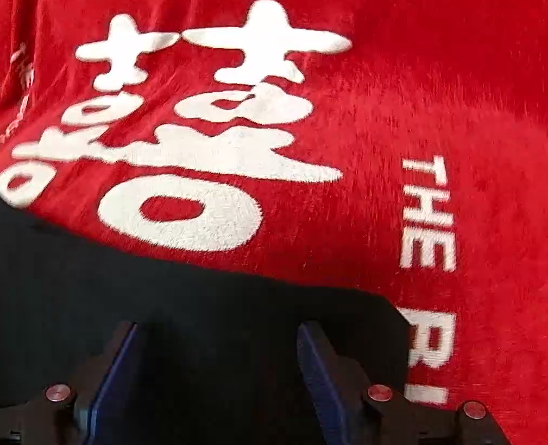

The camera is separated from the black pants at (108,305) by 14.4 cm.
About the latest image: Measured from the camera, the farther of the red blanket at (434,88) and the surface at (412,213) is the red blanket at (434,88).
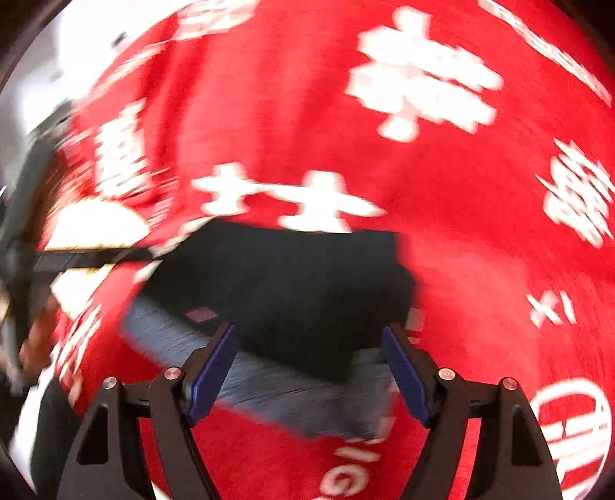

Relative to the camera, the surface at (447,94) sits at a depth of 21.8 cm.
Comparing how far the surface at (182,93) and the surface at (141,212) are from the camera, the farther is the surface at (141,212).
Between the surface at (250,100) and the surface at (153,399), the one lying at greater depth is the surface at (250,100).
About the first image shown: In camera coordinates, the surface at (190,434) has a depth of 10.6 cm.
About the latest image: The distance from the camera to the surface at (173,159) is 45.0 cm.
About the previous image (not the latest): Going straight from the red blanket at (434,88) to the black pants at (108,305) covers 33.9 cm.
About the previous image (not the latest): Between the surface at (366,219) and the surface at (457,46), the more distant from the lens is the surface at (457,46).
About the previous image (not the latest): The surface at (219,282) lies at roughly 14.9 cm from the camera.
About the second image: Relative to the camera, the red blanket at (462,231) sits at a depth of 30.3 cm.
